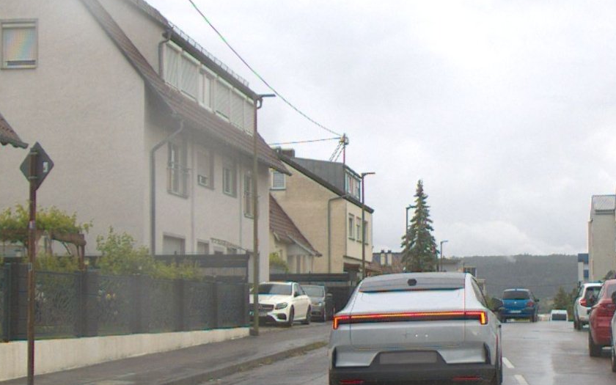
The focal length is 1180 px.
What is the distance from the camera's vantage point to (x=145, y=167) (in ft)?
114

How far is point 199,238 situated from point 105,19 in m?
7.72

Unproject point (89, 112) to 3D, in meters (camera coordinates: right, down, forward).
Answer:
(-6.31, -2.19, 35.33)

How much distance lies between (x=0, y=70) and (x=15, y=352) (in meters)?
19.6

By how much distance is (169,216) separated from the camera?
3668cm

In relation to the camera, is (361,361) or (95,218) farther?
(95,218)

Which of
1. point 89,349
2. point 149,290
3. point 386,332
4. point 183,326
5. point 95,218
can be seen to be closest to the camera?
point 386,332

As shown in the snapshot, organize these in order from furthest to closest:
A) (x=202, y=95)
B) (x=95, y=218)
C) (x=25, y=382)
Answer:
(x=202, y=95), (x=95, y=218), (x=25, y=382)

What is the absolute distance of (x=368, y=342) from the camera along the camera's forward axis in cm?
1257

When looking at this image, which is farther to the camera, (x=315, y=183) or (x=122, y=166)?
(x=315, y=183)

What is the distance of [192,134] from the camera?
129ft

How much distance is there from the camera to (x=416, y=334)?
12.5 m

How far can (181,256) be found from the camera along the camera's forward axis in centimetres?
3267

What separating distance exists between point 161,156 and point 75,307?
1243cm

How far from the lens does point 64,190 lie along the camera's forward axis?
1389 inches

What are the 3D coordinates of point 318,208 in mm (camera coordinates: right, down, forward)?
(612, 915, 69198)

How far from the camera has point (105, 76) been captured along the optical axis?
35329 mm

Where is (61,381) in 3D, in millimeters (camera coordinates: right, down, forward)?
(-3610, 2663, 17738)

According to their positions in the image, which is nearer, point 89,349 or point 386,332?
point 386,332

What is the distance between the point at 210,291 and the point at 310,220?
133 ft

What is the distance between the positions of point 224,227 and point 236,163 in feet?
10.2

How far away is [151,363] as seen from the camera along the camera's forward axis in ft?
70.1

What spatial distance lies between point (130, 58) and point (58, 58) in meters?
2.19
